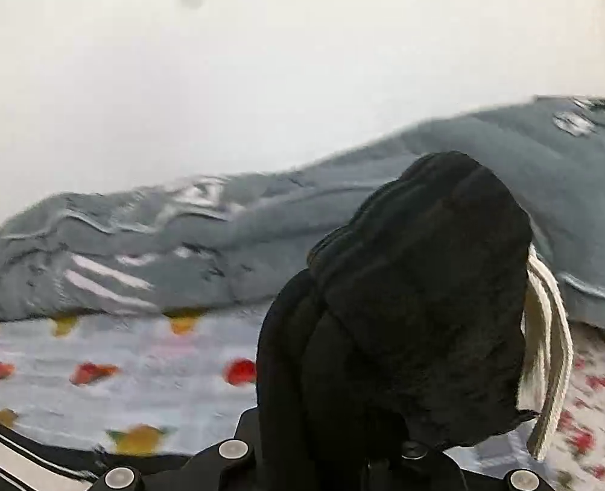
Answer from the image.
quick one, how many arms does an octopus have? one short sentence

An octopus has eight arms.

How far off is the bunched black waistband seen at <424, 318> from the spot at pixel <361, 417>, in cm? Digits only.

2.7

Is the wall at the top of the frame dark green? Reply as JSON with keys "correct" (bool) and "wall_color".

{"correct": false, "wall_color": "white"}

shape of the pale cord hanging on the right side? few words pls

long, thin, looped strands

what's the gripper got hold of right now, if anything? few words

bunched black fabric

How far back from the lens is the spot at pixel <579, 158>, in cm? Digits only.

38.9

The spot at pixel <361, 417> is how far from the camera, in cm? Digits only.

7.8

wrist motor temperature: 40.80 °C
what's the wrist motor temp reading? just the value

40.80 °C

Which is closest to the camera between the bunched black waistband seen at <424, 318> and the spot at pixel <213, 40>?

bunched black waistband seen at <424, 318>

